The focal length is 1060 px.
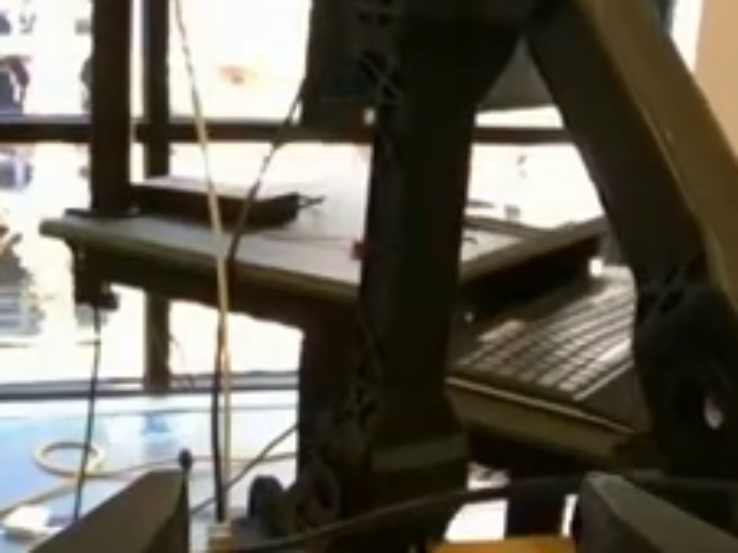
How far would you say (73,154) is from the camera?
309.9 centimetres

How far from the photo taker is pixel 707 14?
3310 mm

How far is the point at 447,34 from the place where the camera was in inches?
19.30

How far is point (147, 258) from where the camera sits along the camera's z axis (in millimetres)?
1071

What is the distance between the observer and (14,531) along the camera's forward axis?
7.794ft

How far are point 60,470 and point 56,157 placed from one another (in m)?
0.956

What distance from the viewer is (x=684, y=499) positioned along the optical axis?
357 millimetres

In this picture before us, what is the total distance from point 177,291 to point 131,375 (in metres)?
2.253

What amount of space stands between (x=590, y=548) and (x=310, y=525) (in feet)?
1.587

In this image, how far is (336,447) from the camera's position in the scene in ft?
1.829

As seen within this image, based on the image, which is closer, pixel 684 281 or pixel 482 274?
pixel 684 281

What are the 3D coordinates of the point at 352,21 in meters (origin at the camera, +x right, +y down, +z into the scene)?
(-0.009, -0.119, 0.503)

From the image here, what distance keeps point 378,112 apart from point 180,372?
2.803 m

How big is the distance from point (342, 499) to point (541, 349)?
18.18 inches

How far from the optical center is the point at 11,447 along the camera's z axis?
2791mm

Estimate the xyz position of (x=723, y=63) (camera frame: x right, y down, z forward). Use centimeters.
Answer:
(107.2, -64.6, 335.1)

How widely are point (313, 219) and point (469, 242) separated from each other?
0.597 ft

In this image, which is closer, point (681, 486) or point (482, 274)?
point (681, 486)

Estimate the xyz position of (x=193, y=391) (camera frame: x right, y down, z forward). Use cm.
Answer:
(-55.0, 36.0, 323.2)

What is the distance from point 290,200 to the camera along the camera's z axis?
1.205 metres
